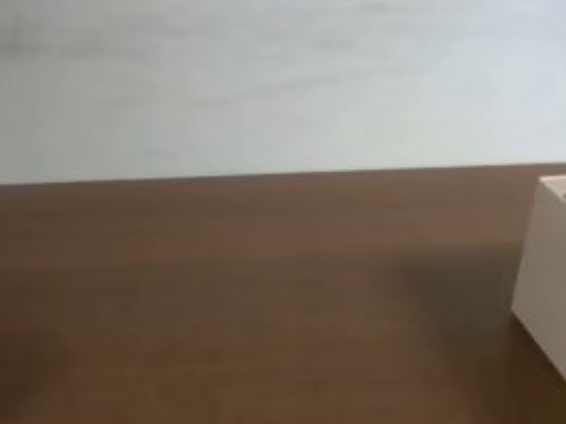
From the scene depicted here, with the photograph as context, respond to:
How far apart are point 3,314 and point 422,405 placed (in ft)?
0.848

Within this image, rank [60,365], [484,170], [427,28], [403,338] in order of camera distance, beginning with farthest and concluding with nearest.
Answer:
[484,170], [427,28], [403,338], [60,365]

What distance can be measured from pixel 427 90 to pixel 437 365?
0.290m

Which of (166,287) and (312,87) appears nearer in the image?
(166,287)

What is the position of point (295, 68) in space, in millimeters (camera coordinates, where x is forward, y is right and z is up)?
(577, 10, 118)

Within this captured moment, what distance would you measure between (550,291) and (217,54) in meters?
0.320

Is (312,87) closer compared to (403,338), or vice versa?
(403,338)

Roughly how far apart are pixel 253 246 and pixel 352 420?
0.183 meters

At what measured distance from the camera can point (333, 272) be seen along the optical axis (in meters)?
0.472

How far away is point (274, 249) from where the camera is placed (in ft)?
1.631

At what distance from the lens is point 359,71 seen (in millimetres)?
585

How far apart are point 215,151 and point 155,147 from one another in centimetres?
5.1

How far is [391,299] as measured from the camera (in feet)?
1.456

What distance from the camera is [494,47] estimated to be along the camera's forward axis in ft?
1.943

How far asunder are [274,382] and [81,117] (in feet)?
1.017

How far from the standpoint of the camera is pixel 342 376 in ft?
1.234

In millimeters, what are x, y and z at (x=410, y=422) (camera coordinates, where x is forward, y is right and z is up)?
(345, 64, -107)

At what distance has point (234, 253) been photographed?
493mm

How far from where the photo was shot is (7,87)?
553 millimetres

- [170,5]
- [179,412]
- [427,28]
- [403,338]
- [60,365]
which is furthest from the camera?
[427,28]

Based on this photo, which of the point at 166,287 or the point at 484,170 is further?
the point at 484,170

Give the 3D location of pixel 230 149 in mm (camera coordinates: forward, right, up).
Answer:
(600, -46, 54)

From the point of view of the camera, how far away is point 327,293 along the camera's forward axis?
0.447m
